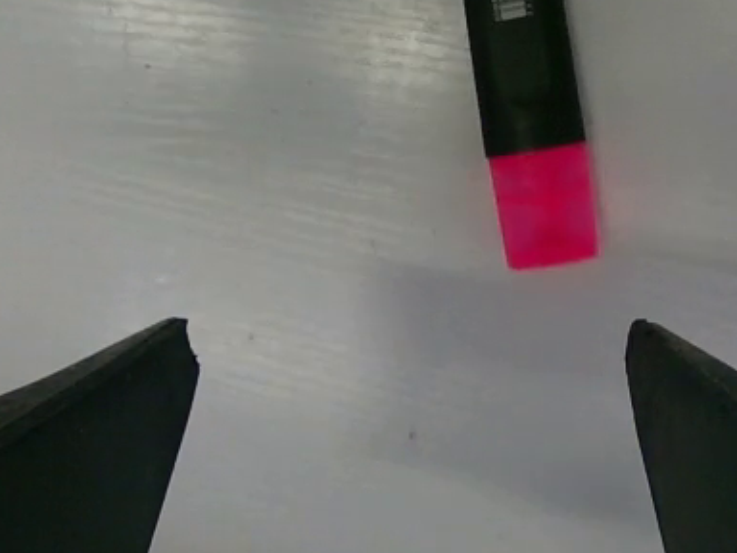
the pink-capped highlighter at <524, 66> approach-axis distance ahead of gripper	8 cm
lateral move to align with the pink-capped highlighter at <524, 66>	Right: 3 cm
